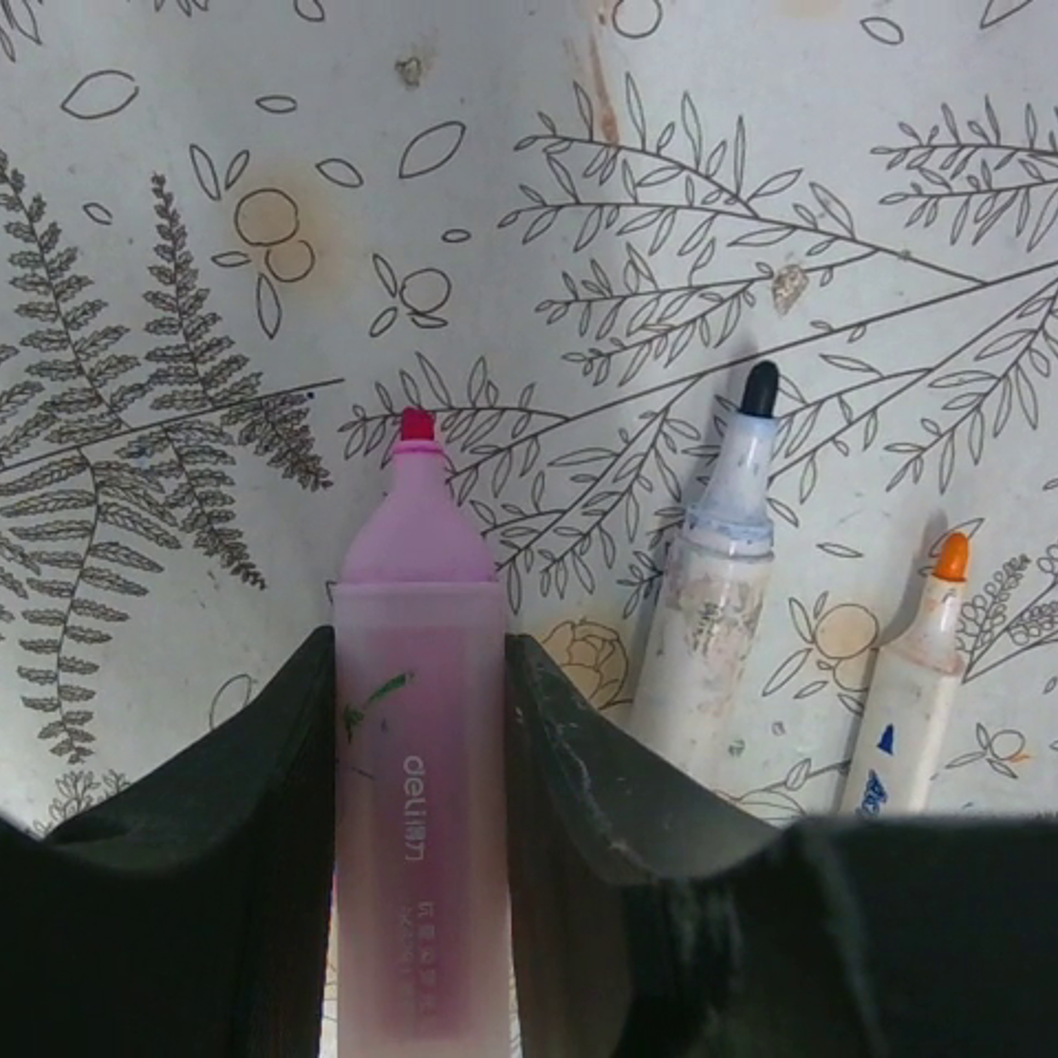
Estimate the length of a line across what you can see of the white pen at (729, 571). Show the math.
Physical span: about 1.4 cm
Endpoints: (667, 556), (768, 581)
Span in pixels = sqrt((768 - 667)^2 + (581 - 556)^2) = 104 px
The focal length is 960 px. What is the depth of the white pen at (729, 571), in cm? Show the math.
Distance from the camera = focal length * physical span / span in pixels = 960 * 1.4 / 104 = 12.9 cm
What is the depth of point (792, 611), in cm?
15.1
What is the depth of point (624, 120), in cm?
12.9
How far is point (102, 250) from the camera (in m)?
0.13
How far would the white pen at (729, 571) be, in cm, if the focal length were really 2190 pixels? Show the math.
Distance from the camera = focal length * physical span / span in pixels = 2190 * 1.4 / 104 = 29.5 cm
